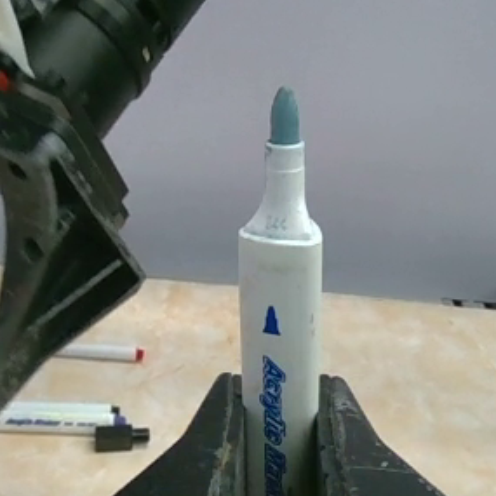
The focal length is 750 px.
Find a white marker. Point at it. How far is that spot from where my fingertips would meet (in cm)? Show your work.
Where the fingertips would meet: pixel (283, 397), depth: about 14.9 cm
White marker: pixel (279, 237), depth: about 11.1 cm
Forward = object depth - fingertip depth = 11.1 - 14.9 = -3.8 cm
Right of the fingertips: about -0.1 cm
Down from the fingertips: about -2.8 cm
Total distance = sqrt(forward^2 + right^2 + down^2) = sqrt((-3.8)^2 + (-0.1)^2 + (-2.8)^2) = 4.7 cm
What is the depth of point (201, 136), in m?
0.666
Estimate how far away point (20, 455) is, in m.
0.455
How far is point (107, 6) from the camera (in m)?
0.271
